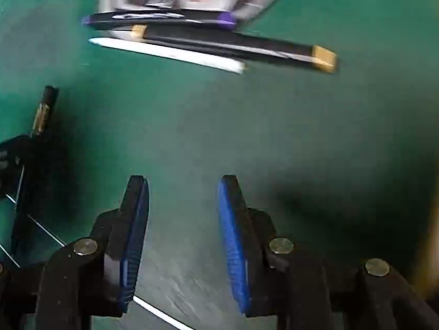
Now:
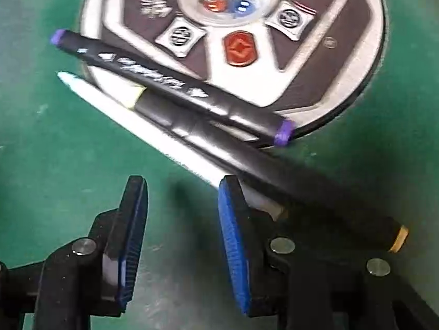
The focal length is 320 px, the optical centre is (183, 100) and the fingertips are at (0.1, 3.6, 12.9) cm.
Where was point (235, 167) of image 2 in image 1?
[207, 46]
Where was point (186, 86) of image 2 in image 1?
[170, 15]
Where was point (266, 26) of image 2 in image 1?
out of view
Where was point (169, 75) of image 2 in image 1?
[159, 13]
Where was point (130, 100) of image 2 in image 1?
[139, 35]
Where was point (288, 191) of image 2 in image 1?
[241, 49]
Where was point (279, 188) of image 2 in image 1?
[235, 49]
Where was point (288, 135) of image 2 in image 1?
[236, 22]
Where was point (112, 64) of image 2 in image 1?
[124, 20]
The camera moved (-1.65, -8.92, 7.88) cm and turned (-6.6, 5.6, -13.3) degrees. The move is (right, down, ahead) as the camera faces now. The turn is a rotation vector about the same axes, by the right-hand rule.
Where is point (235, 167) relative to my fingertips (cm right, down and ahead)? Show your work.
Match in image 1: (207, 46)
Lens distortion: small
Without the rotation = (207, 46) rotated by (6.6, -5.6, 13.3) degrees = (192, 11)
Disparity in y = 11 - 167 = -156 px
Pixels from centre = 11 - 100 = -89 px
Depth = (focal length · move down - pixels from centre · move ahead) / disparity = (320 · (-8.92) - (-89) · 7.88) / (-156) = (-2854.4 - (-701.32)) / (-156) = -2153.08 / (-156) = 13.8 cm
Right of the camera = (x - centre x) · depth / focal length = (235 - 183) · 13.8 / 320 = 2.2 cm
Down from the camera = (y - centre y) · depth / focal length = (167 - 100) · 13.8 / 320 = 2.9 cm
From the fingertips = (right, down, depth) - fingertips = (2.2, 2.9, 13.8) - (0.1, 3.6, 12.9) = (2.1, -0.7, 0.9) cm
Would closing now pinch that exact spot? maybe
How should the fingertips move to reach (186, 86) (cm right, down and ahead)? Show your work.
Match in image 1: (170, 15)
Lens distortion: small
Without the rotation = (170, 15) rotated by (6.6, -5.6, 13.3) degrees = (163, -31)
Disparity in y = -31 - 86 = -117 px
Pixels from centre = -31 - 100 = -131 px
Depth = (focal length · move down - pixels from centre · move ahead) / disparity = (320 · (-8.92) - (-131) · 7.88) / (-117) = (-2854.4 - (-1032.28)) / (-117) = -1822.12 / (-117) = 15.6 cm
Right of the camera = (x - centre x) · depth / focal length = (186 - 183) · 15.6 / 320 = 0.1 cm
Down from the camera = (y - centre y) · depth / focal length = (86 - 100) · 15.6 / 320 = -0.7 cm
From the fingertips = (right, down, depth) - fingertips = (0.1, -0.7, 15.6) - (0.1, 3.6, 12.9) = (0.0, -4.3, 2.7) cm
Would closing now pinch that exact spot? no
